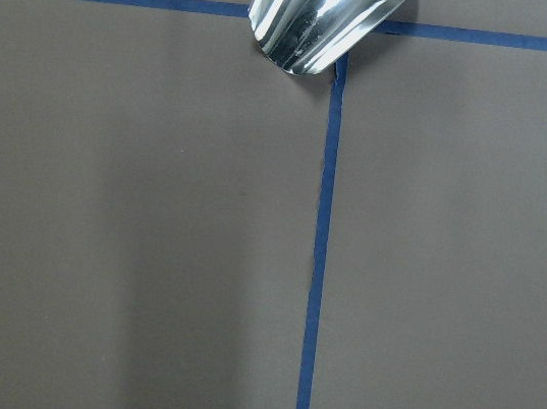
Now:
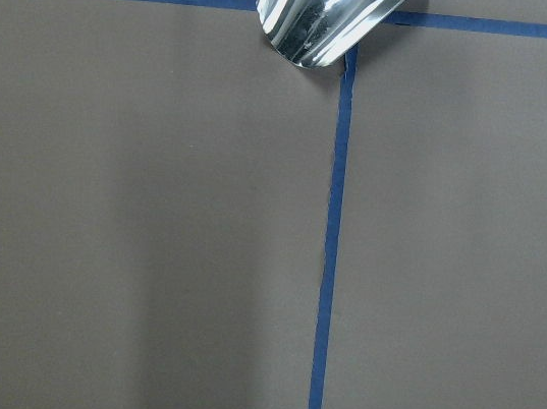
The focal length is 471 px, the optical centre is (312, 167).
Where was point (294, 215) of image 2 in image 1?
[284, 221]
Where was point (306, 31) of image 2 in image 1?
[297, 38]
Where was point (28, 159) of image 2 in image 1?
[15, 162]
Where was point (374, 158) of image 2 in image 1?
[363, 165]
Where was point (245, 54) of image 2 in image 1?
[237, 60]
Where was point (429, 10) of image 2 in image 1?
[418, 20]
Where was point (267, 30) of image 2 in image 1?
[258, 37]
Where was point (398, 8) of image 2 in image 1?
[389, 17]
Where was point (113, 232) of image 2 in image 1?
[101, 237]
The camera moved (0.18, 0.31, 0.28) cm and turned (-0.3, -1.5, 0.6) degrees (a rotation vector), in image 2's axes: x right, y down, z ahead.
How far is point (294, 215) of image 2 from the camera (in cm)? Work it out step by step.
Match in image 1: (284, 221)
Lens distortion: small
With the camera's turn undone = (284, 221) rotated by (0.3, 1.5, -0.6) degrees = (297, 219)
Parallax in y = 219 - 215 = 4 px, too small to triangulate
Estimated depth ~ 35.9 cm
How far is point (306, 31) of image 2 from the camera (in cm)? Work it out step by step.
Match in image 1: (297, 38)
Lens distortion: small
With the camera's turn undone = (297, 38) rotated by (0.3, 1.5, -0.6) degrees = (308, 36)
Parallax in y = 36 - 31 = 5 px, too small to triangulate
Estimated depth ~ 34.1 cm
